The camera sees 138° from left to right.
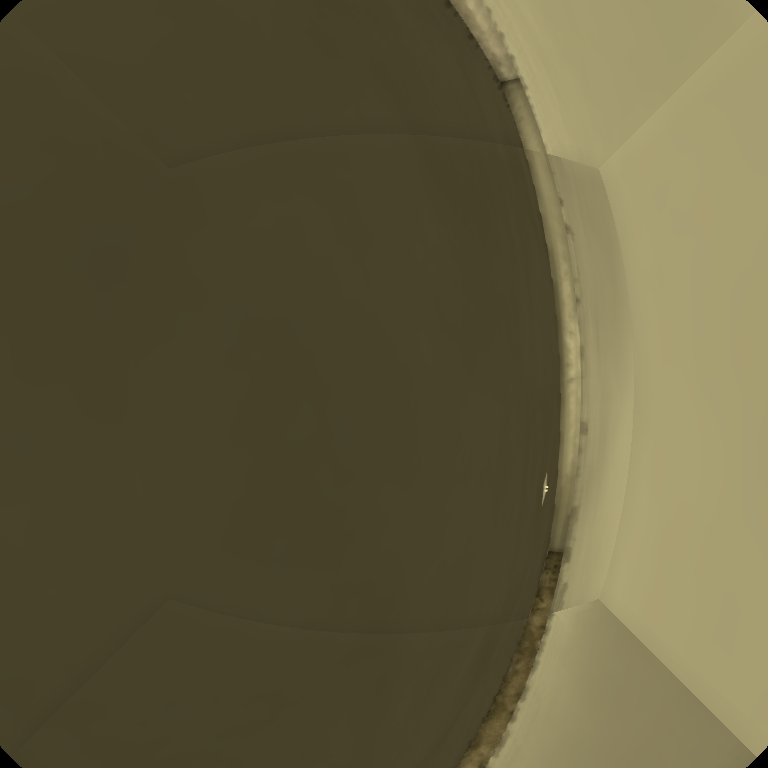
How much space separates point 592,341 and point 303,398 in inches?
11.84

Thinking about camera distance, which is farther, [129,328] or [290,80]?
[290,80]

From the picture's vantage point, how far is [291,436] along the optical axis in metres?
0.099

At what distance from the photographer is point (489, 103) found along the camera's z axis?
0.493 meters

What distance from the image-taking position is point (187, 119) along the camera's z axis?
0.059m

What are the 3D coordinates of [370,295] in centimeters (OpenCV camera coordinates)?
(-0.6, -3.8, 13.5)

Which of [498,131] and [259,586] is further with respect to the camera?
[498,131]

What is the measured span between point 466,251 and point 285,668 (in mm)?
293

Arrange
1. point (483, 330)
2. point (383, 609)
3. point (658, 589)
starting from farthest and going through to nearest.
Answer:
1. point (483, 330)
2. point (383, 609)
3. point (658, 589)

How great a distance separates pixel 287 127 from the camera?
9.0 centimetres

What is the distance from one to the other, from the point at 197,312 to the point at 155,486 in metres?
0.046

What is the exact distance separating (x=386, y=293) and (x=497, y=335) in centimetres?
20.4

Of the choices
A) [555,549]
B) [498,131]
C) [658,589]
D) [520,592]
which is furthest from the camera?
[555,549]

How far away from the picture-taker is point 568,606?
0.192m

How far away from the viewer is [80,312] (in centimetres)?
4.6

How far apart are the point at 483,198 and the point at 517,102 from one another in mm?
1392

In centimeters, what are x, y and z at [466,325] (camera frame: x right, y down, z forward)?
(6.3, -4.4, 23.4)

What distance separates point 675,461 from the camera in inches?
1.38

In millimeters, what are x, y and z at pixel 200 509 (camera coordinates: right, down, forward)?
(-49, 34, 71)

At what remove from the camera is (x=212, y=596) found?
0.228ft

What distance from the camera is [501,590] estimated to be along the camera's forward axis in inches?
16.16

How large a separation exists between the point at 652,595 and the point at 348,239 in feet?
0.473

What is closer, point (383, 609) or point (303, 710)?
point (303, 710)
